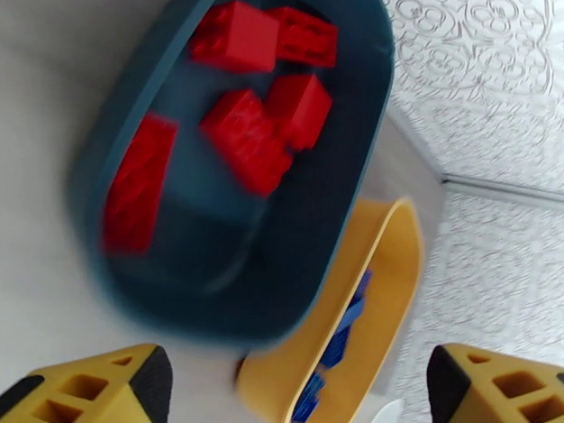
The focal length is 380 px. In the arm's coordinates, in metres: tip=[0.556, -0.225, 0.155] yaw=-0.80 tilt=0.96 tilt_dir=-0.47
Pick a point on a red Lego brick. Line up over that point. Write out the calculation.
Red Lego brick: pixel (136, 187)
Spot straight below the gripper: (74, 255)
Gap right in the image: about 0.026 m
Gap up in the image: about 0.034 m
Image right, in the arm's axes = (cos(yaw), sin(yaw)) = (cos(-0.80), sin(-0.80)) = (0.697, -0.717)
Image up, in the arm's axes = (-sin(yaw), cos(yaw)) = (0.717, 0.697)
Move = gap right * image right + gap up * image up = 0.026 * (0.697, -0.717) + 0.034 * (0.717, 0.697) = (0.042, 0.005) m
New position = tip + move = (0.556, -0.225) + (0.042, 0.005) = (0.598, -0.220) m
Distance to move = sqrt(0.042^2 + 0.005^2) = 0.042 m
Lined up to begin with (within 0.02 m)? 0.042 >= 0.02, so no
